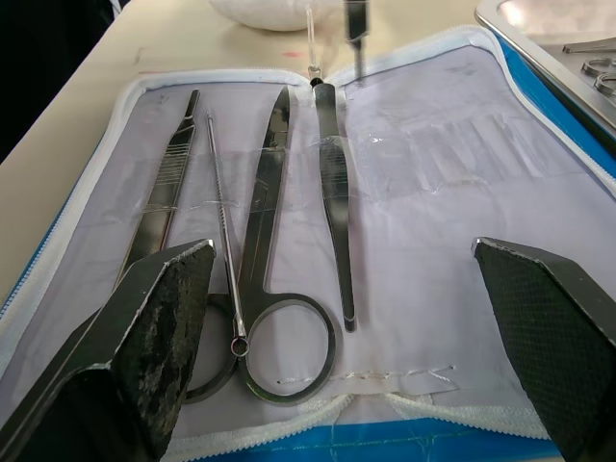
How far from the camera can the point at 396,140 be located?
138 mm

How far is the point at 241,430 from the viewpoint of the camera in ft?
0.26

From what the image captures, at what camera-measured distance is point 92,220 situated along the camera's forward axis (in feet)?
0.41

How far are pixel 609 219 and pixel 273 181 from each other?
101 mm

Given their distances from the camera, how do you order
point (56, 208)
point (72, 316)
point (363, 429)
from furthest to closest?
point (56, 208) > point (72, 316) > point (363, 429)

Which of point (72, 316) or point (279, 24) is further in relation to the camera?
point (279, 24)

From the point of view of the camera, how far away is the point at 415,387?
0.08 metres

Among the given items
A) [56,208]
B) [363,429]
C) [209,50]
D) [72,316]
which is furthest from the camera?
[209,50]

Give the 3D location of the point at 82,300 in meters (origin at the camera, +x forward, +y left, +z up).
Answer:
(0.104, 0.063, -0.021)

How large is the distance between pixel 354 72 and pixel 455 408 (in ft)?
0.49

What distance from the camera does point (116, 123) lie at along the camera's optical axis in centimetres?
16.5

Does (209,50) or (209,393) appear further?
(209,50)

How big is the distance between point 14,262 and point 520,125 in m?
0.18

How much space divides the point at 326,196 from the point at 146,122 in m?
0.10

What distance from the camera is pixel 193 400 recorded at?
0.269ft

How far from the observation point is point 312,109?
15.8 centimetres

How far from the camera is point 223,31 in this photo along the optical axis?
0.801ft

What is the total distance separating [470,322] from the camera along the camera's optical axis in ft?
0.29

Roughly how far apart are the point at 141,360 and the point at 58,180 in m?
0.11

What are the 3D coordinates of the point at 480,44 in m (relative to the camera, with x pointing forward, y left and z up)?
(0.179, -0.083, 0.087)

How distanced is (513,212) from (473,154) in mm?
28

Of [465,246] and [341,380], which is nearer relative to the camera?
[341,380]

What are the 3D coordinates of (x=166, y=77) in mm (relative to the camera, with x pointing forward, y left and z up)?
(181, 69, 72)
